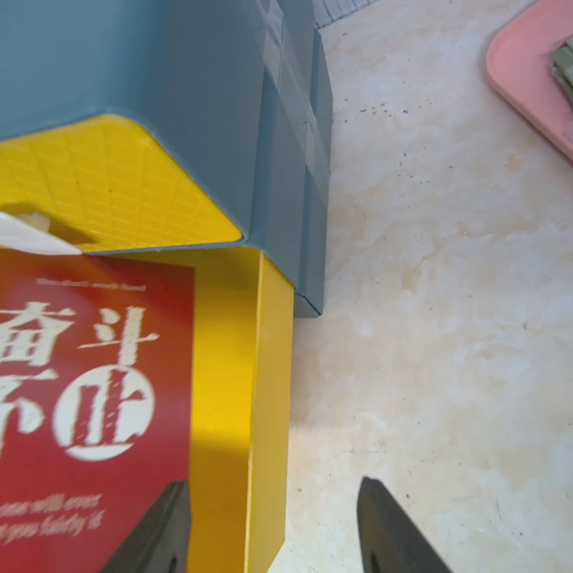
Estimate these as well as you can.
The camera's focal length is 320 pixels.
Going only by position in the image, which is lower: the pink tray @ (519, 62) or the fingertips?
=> the fingertips
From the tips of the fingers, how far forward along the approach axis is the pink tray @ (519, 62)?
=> 25.7 centimeters
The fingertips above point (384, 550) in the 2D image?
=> yes
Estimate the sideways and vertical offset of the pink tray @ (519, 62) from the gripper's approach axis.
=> right by 19.8 centimeters / up by 13.2 centimeters
